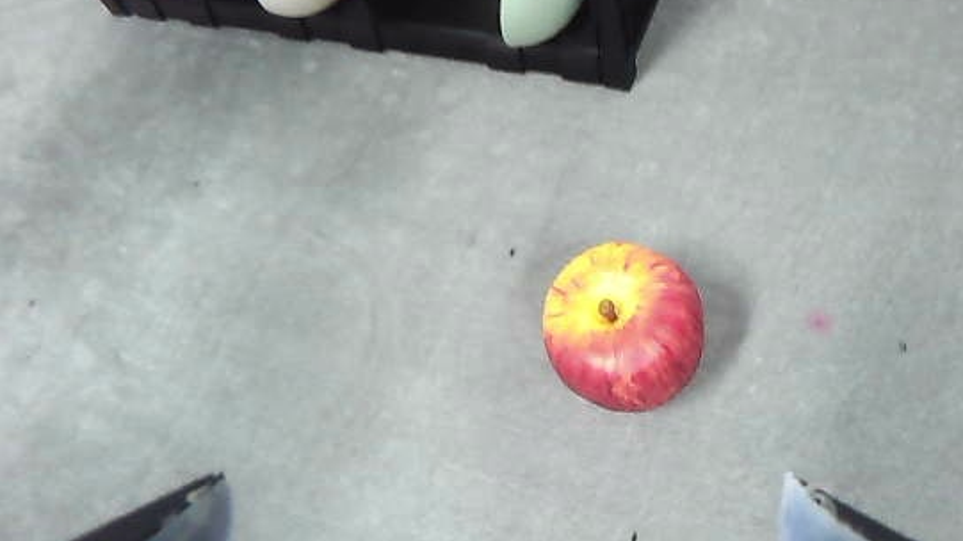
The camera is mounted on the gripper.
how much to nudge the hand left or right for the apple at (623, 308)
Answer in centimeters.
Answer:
right by 4.2 cm
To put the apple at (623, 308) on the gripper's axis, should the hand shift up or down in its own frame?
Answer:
down
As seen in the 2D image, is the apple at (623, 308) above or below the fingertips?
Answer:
above
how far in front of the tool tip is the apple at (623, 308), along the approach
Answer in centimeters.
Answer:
20.4 cm
